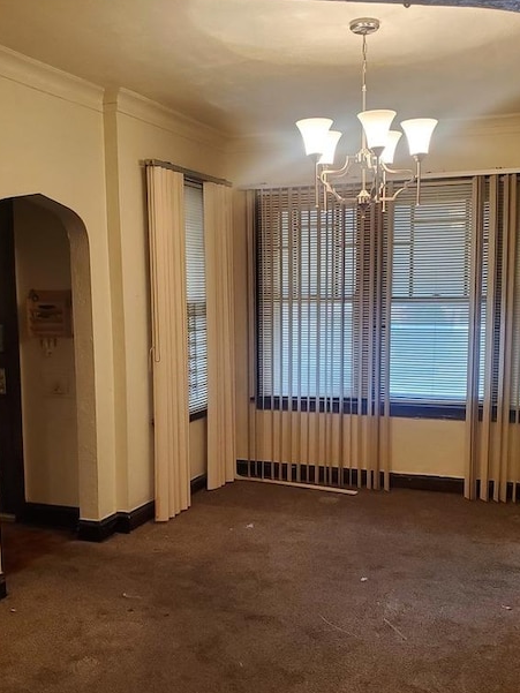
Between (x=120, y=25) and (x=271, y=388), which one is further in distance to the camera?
(x=271, y=388)

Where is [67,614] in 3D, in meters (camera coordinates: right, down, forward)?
(-0.92, 1.28, 3.32)

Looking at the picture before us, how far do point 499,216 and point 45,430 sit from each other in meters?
3.40

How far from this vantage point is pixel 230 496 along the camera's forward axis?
525cm

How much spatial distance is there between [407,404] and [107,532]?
7.90 feet

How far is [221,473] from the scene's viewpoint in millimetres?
5472

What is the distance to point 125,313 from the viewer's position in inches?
172

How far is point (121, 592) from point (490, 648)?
1.79 meters

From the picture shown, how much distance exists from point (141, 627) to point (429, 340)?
121 inches

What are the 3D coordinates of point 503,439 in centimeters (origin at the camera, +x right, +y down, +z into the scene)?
(172, 66, 502)

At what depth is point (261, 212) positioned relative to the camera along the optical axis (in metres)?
5.59

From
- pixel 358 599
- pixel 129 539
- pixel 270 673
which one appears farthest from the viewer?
pixel 129 539

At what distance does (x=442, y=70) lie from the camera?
12.9ft

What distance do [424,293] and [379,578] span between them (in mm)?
2304

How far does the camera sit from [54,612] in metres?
3.33

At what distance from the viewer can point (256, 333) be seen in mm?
5716

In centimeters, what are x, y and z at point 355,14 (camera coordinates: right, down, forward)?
(40, -140, 309)

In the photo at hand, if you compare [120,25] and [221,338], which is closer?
[120,25]

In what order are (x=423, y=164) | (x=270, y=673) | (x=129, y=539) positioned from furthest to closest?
(x=423, y=164) → (x=129, y=539) → (x=270, y=673)

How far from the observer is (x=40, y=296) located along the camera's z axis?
15.0 ft

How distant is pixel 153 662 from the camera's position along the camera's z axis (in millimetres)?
2880

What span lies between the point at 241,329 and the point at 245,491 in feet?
4.23

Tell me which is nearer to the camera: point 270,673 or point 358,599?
point 270,673
